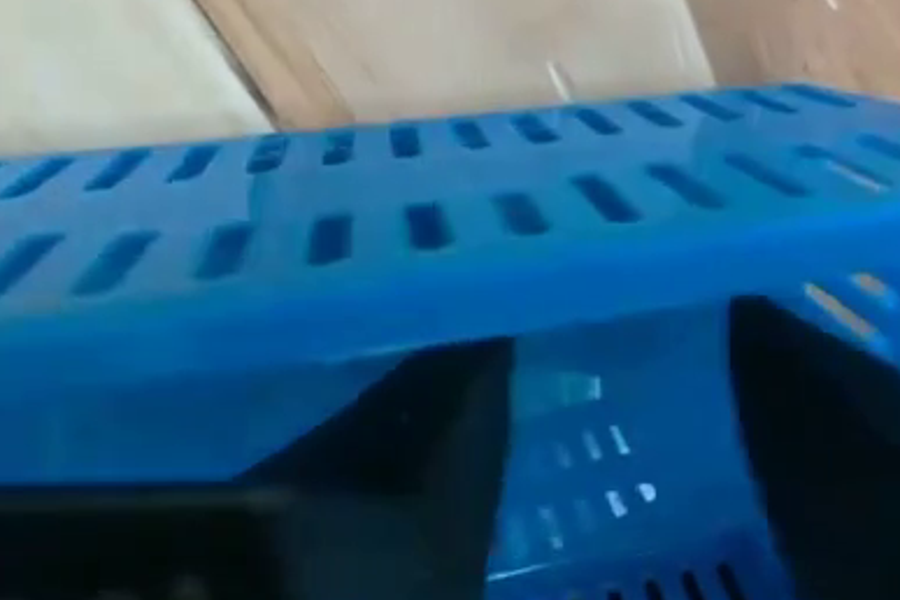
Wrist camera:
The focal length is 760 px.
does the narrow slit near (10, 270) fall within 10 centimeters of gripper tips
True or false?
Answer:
true
